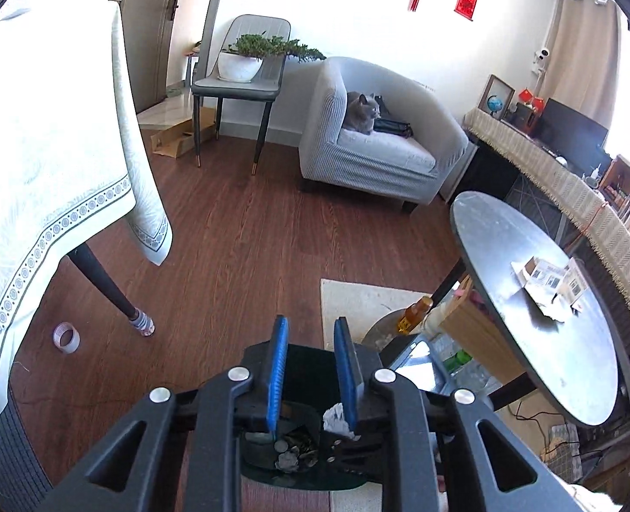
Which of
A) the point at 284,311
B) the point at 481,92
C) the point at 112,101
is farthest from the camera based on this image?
the point at 481,92

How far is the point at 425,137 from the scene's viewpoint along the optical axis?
1.16 meters

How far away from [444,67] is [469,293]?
1.62 m

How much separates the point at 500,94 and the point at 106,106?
210.7 centimetres

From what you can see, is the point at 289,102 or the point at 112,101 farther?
the point at 289,102

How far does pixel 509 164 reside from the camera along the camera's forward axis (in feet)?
4.49

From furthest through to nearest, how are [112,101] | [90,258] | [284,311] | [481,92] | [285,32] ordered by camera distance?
[481,92] → [285,32] → [284,311] → [90,258] → [112,101]

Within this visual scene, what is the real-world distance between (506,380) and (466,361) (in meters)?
0.09

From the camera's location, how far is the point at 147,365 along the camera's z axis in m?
0.53

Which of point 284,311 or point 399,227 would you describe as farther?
point 399,227

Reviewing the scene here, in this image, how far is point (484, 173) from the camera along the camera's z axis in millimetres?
1443

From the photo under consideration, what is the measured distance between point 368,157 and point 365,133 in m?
0.10

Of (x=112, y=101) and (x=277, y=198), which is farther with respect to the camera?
(x=277, y=198)

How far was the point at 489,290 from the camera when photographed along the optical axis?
0.23 metres

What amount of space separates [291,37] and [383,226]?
1200 mm

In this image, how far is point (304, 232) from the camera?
104.4 centimetres

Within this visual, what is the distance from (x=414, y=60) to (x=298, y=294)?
1523 millimetres

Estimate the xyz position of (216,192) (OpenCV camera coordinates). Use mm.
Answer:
(-438, -284, 1099)

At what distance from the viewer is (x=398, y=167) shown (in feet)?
3.56

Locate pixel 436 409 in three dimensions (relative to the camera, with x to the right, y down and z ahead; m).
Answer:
(0.039, 0.049, 0.068)

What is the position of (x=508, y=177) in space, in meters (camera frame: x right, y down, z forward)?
(1.361, -0.552, 1.434)

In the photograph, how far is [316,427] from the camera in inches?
21.34

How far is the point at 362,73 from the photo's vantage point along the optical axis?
3.915ft
